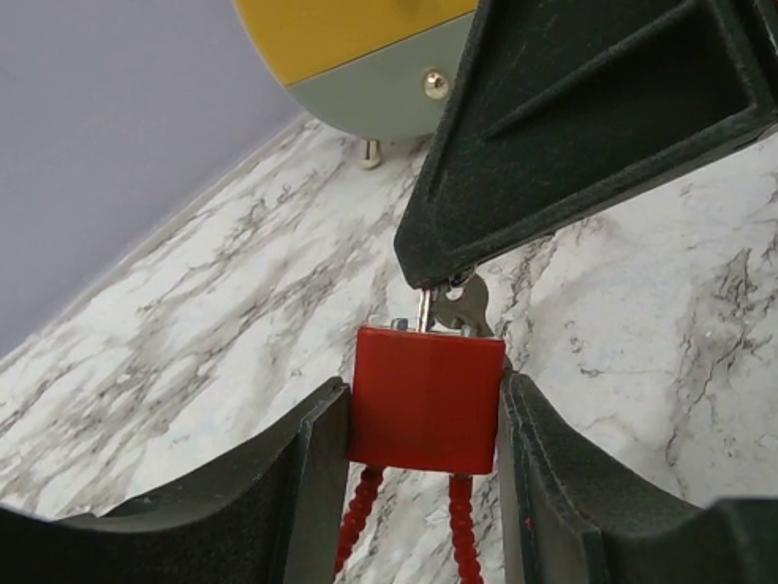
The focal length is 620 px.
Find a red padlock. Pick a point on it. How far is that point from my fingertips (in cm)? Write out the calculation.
Where the fingertips would meet: pixel (423, 389), depth: about 14.9 cm
Red padlock: pixel (424, 386), depth: about 13.5 cm
Forward = object depth - fingertip depth = 13.5 - 14.9 = -1.4 cm
Right of the fingertips: about 0.1 cm
Down from the fingertips: about -0.2 cm
Total distance = sqrt(forward^2 + right^2 + down^2) = sqrt((-1.4)^2 + 0.1^2 + (-0.2)^2) = 1.4 cm
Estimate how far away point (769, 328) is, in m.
0.285
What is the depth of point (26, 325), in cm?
55.2
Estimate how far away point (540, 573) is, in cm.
7.5
